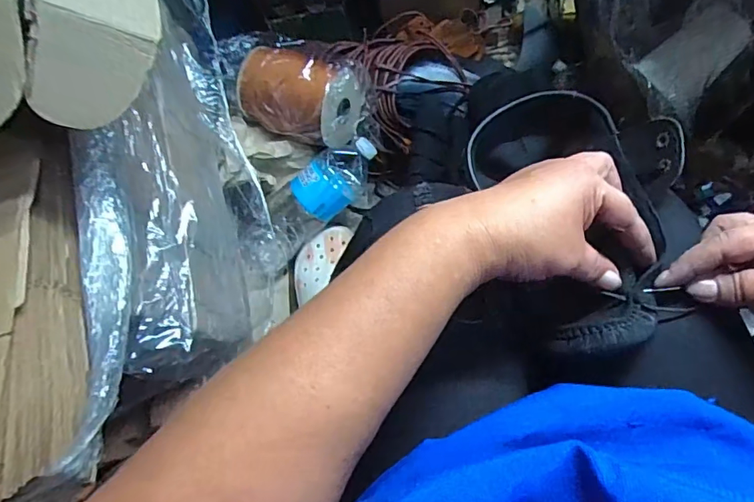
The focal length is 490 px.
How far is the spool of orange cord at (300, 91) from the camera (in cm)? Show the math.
Edge pixels: (237, 77), (363, 116)
Actual span ≈ 18.4 cm
Span in pixels = √((363 − 237)² + (116 − 77)²) = 132 px
Distance = focal length × actual span ÷ span in pixels = 490 × 18.4 ÷ 132 = 68.3 cm
